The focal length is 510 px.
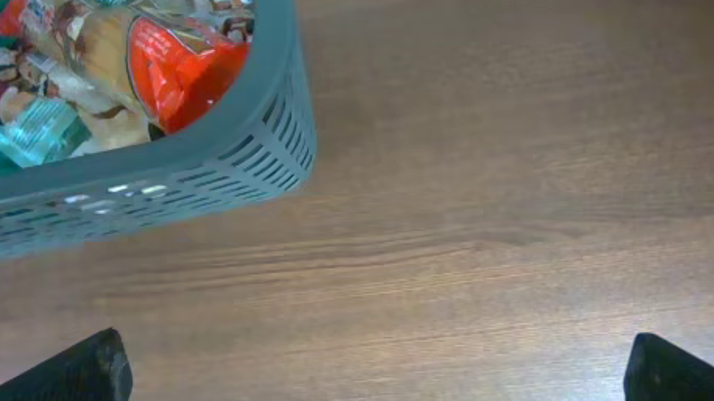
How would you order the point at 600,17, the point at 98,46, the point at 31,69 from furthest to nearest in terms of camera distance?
the point at 600,17 → the point at 31,69 → the point at 98,46

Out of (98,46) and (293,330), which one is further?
(293,330)

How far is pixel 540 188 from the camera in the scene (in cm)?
47.3

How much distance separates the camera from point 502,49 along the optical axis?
50.2 cm

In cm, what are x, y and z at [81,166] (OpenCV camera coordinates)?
(-12.6, -1.6, 23.6)

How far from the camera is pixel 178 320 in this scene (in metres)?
0.504

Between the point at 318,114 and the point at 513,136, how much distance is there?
0.197 m

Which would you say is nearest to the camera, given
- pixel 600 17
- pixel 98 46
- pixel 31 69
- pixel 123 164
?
pixel 123 164

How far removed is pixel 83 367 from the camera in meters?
0.085

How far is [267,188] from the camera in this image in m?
0.412

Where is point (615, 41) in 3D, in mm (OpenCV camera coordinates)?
(259, -159, 486)

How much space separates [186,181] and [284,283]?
19.9cm

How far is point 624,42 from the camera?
1.588ft

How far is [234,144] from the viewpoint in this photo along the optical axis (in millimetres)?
234

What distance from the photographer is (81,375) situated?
3.31 inches

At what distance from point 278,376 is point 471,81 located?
1.114ft

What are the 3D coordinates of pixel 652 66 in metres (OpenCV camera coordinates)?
(0.291, -0.132, 0.476)

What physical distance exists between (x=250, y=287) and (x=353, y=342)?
112 mm

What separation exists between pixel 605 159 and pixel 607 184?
2.4 centimetres

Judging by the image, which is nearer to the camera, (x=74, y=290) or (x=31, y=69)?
(x=31, y=69)

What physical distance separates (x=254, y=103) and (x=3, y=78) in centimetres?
33.0

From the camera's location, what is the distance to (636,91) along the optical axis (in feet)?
1.555

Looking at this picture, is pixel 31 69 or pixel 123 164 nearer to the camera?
pixel 123 164
